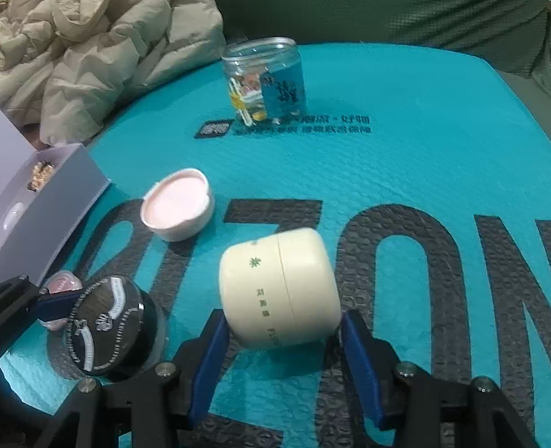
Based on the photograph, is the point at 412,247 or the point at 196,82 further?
the point at 196,82

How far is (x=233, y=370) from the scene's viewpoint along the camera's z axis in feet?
0.430

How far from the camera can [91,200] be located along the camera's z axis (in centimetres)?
24.2

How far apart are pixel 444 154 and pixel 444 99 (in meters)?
0.110

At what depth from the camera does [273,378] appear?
0.125m

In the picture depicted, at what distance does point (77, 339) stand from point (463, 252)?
0.244 metres

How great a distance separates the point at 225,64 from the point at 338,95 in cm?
13.2

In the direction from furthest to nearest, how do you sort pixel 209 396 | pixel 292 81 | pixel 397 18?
pixel 397 18 > pixel 292 81 > pixel 209 396

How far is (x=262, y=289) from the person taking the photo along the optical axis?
0.343ft

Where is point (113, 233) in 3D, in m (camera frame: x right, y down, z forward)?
(-0.145, 0.007, 0.218)

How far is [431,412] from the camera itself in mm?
50

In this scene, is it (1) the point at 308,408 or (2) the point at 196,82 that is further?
(2) the point at 196,82

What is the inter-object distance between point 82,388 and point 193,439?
8.0 centimetres

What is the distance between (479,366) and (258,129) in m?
0.269

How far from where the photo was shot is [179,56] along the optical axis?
42.3cm

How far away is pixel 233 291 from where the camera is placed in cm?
10.7

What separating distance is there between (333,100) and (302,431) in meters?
0.301

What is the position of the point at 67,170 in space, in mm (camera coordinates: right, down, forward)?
(-203, -56, 211)

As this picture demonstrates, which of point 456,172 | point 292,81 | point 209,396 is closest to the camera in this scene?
point 209,396

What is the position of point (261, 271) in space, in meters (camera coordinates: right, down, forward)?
(-0.006, 0.019, 0.107)

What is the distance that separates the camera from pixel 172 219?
0.185 meters

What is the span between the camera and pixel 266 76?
22.7 cm
